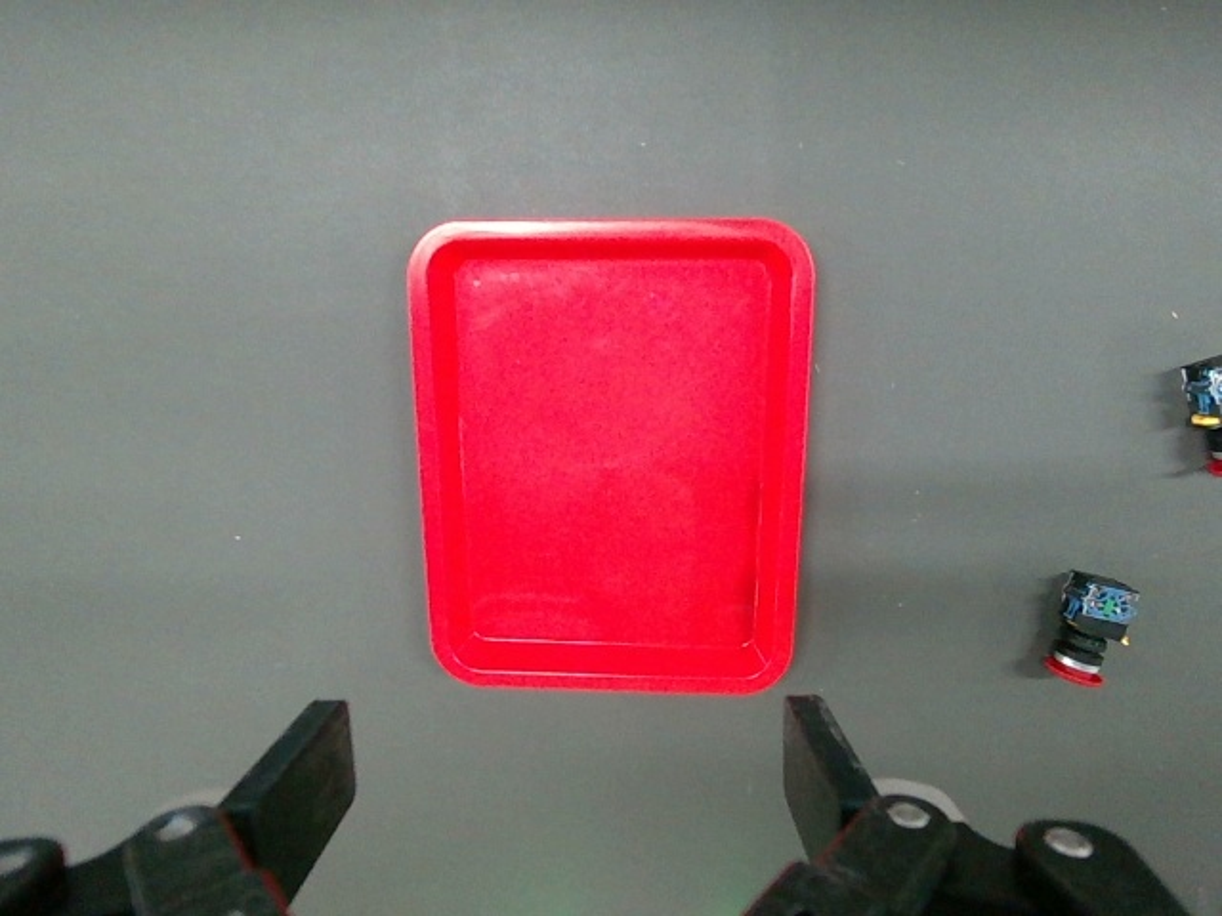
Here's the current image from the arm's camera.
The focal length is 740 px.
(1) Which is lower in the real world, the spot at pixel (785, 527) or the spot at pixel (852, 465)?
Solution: spot at pixel (852, 465)
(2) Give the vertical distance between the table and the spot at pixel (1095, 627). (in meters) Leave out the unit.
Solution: 0.026
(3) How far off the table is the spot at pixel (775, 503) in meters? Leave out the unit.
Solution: 0.017
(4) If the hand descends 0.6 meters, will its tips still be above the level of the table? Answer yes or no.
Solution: No
